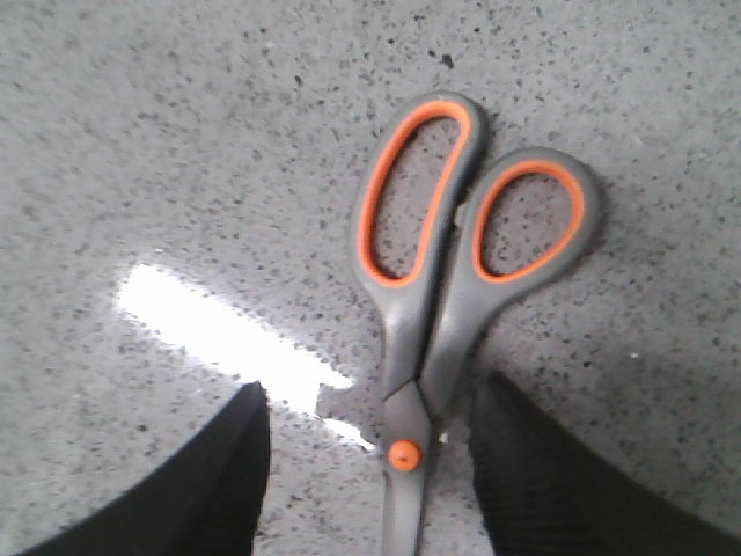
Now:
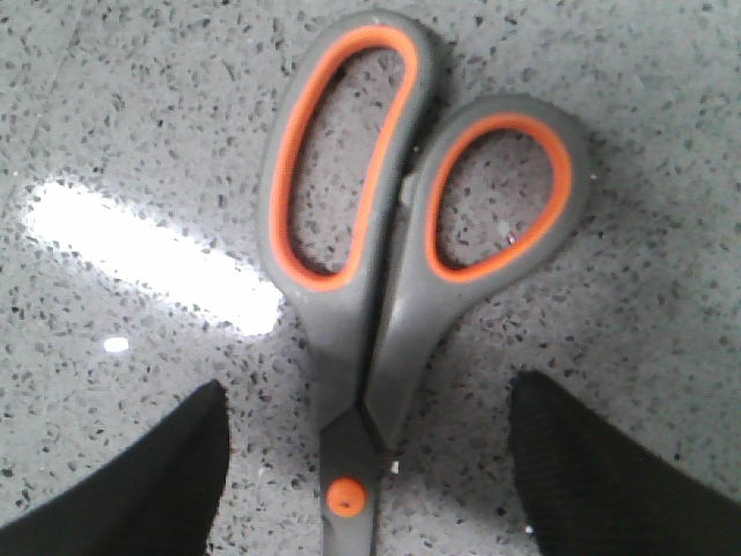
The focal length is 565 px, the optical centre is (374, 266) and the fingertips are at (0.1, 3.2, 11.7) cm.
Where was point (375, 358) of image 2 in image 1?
[431, 343]
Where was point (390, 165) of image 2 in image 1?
[448, 196]
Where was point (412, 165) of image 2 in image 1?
[464, 198]
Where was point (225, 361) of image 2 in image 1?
[316, 345]
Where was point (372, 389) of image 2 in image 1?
[427, 367]
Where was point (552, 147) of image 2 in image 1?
[571, 186]
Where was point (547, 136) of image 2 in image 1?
[566, 178]
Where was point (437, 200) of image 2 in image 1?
[481, 223]
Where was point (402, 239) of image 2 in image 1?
[455, 252]
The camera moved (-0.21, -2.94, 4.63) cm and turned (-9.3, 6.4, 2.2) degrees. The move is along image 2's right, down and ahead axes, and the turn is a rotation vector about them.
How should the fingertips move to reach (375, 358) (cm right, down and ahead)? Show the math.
Match in image 1: (431, 343)
Lens distortion: small
Corrected for the turn = (431, 343) rotated by (9.3, -6.4, -2.2) degrees = (368, 250)
Parallax in y = 250 − 358 = -108 px
Pixels from centre = 250 − 266 = -16 px
Depth = (focal length × move down − pixels from centre × move ahead) / parallax = (565 × (-2.94) − (-16) × 4.63) / (-108) = (-1661.1 − (-74.08)) / (-108) = -1587.02 / (-108) = 14.7 cm
Right of the camera = (x − centre x) × depth / focal length = (375 − 374) × 14.7 / 565 = 0.0 cm
Down from the camera = (y − centre y) × depth / focal length = (358 − 266) × 14.7 / 565 = 2.4 cm
Offset = (right, down, depth) − fingertips = (0.0, 2.4, 14.7) − (0.1, 3.2, 11.7) = (-0.1, -0.8, 3.0) cm
If I closed now, would that point be between the fingertips? no
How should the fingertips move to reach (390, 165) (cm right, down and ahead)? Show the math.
Match in image 1: (448, 196)
Lens distortion: small
Corrected for the turn = (448, 196) rotated by (9.3, -6.4, -2.2) degrees = (381, 99)
Parallax in y = 99 − 165 = -66 px
Pixels from centre = 99 − 266 = -167 px
Depth = (focal length × move down − pixels from centre × move ahead) / parallax = (565 × (-2.94) − (-167) × 4.63) / (-66) = (-1661.1 − (-773.21)) / (-66) = -887.89 / (-66) = 13.5 cm
Right of the camera = (x − centre x) × depth / focal length = (390 − 374) × 13.5 / 565 = 0.4 cm
Down from the camera = (y − centre y) × depth / focal length = (165 − 266) × 13.5 / 565 = -2.4 cm
Offset = (right, down, depth) − fingertips = (0.4, -2.4, 13.5) − (0.1, 3.2, 11.7) = (0.3, -5.6, 1.8) cm
If I closed now, would that point be between the fingertips? no
